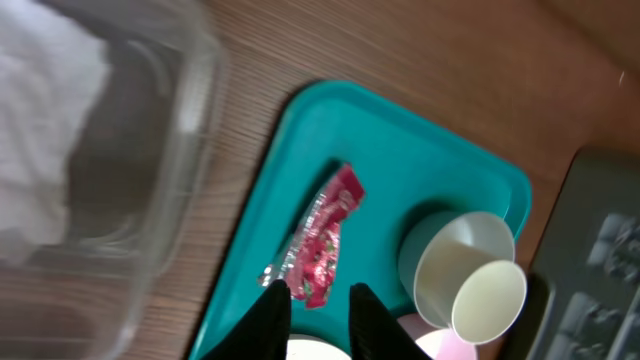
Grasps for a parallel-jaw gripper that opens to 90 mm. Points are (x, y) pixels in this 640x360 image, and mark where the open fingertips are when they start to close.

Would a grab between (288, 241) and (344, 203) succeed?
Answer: No

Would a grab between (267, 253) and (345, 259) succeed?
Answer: Yes

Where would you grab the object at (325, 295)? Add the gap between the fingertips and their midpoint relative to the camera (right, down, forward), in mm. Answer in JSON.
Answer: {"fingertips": [[275, 231], [347, 237]], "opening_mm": 69, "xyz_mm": [-7, 48, 289]}

